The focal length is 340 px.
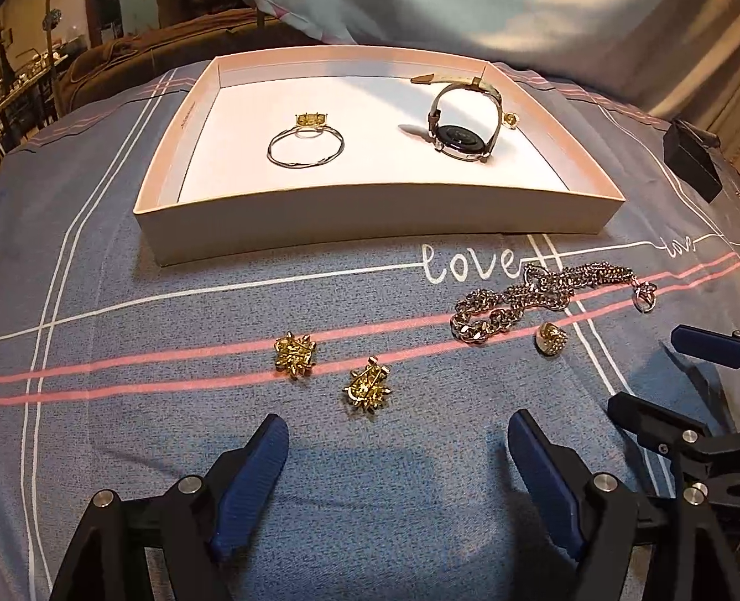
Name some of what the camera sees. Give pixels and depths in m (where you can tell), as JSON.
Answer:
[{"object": "small black box", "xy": [692, 160]}, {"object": "silver chain", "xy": [532, 303]}, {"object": "shallow white tray", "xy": [377, 212], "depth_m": 0.160}, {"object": "gold charm", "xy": [311, 120], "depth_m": 0.221}, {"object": "wristwatch", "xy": [463, 126]}]

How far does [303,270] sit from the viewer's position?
157mm

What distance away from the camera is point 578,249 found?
19.5cm

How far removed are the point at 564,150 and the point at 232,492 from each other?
0.304 metres

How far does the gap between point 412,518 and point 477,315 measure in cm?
9.6

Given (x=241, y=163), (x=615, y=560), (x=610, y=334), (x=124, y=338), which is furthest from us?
(x=241, y=163)

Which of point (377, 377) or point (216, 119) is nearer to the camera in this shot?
point (377, 377)

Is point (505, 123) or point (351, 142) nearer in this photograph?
point (351, 142)

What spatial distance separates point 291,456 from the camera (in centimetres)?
11.1

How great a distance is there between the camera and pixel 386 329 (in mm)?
145

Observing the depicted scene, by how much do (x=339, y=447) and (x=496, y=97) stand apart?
0.725 ft

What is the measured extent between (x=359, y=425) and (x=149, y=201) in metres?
0.144

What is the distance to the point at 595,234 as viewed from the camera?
20.6 cm

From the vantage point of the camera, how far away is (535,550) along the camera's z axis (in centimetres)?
9.0

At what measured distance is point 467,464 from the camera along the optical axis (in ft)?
0.369

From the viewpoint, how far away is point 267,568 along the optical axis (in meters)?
0.084

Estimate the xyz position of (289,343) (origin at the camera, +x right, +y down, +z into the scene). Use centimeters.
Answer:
(-3.2, 1.7, 13.3)

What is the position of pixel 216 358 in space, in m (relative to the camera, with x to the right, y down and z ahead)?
(-0.064, 0.023, 0.129)
